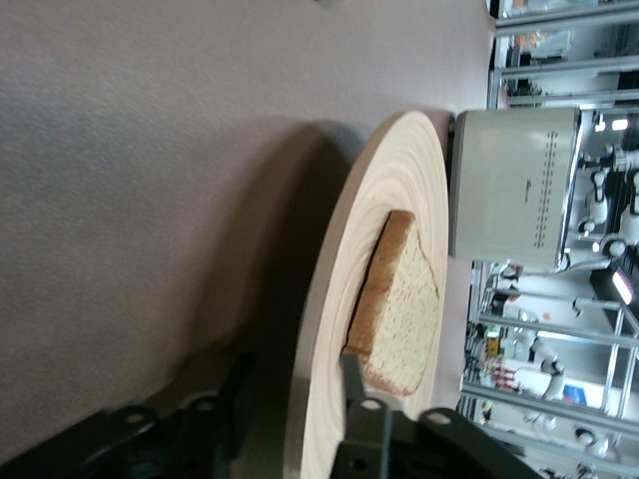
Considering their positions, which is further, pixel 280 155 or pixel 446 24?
pixel 446 24

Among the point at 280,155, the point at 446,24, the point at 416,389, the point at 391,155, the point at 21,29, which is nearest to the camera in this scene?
the point at 21,29

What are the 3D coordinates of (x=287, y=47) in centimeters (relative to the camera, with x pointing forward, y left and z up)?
(18.0, 1.7, 9.2)

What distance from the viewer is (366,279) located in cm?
24.4

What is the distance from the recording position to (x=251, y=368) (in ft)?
0.493

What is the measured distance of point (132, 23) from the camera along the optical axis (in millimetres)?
108

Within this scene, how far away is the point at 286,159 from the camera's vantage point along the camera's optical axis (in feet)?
0.618

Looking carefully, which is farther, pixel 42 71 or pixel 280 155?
pixel 280 155

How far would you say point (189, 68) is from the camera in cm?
12.9

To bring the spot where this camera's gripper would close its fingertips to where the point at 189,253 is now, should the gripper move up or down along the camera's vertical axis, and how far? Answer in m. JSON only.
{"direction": "up", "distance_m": 0.059}

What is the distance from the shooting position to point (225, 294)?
157 millimetres

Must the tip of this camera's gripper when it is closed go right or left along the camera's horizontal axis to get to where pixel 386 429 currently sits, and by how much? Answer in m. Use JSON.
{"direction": "right", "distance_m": 0.028}

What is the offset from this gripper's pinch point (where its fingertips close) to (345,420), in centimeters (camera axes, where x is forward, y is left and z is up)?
(-4.9, -1.7, 0.9)

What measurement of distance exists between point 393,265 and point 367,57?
149mm

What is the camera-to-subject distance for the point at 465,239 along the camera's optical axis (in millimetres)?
643

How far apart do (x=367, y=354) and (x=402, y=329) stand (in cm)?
6.6

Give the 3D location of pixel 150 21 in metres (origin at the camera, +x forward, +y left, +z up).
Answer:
(0.114, 0.051, 0.066)

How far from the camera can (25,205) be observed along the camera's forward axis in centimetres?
8.9

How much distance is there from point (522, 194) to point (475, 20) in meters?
0.452

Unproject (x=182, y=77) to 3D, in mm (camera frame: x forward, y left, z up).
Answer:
(126, 46, 55)

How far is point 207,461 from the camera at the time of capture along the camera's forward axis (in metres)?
0.086

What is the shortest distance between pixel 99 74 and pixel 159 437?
10.1 centimetres

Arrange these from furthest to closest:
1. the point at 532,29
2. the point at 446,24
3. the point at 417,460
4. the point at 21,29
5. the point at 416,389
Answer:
the point at 532,29, the point at 446,24, the point at 416,389, the point at 417,460, the point at 21,29

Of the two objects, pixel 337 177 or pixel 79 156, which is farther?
pixel 337 177

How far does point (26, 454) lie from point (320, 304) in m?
0.092

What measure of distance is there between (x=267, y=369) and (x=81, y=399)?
0.096 meters

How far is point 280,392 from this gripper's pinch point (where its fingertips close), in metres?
0.045
